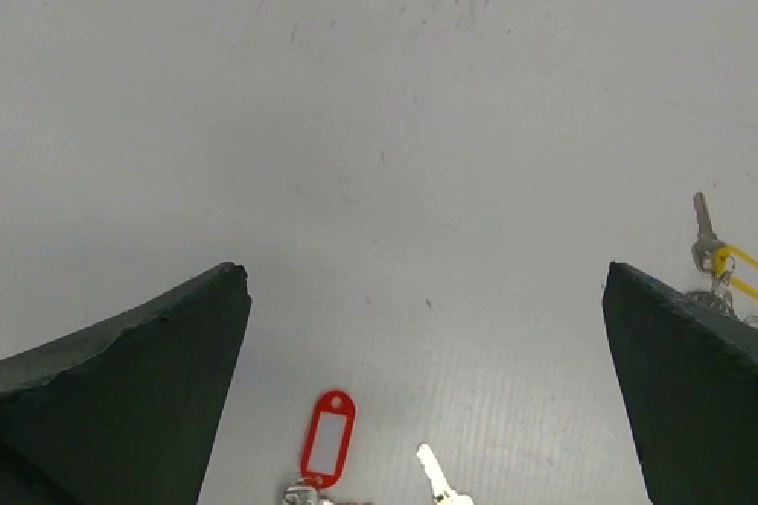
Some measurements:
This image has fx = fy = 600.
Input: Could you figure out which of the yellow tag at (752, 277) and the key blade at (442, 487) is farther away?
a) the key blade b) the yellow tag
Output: b)
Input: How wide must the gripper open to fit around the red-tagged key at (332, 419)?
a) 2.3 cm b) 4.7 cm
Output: a)
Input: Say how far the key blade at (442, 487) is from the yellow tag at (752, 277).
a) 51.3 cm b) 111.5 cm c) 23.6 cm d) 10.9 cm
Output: c)
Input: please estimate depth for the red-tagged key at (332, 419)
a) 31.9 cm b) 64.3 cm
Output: a)
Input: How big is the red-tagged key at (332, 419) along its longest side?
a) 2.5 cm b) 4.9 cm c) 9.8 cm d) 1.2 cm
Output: b)
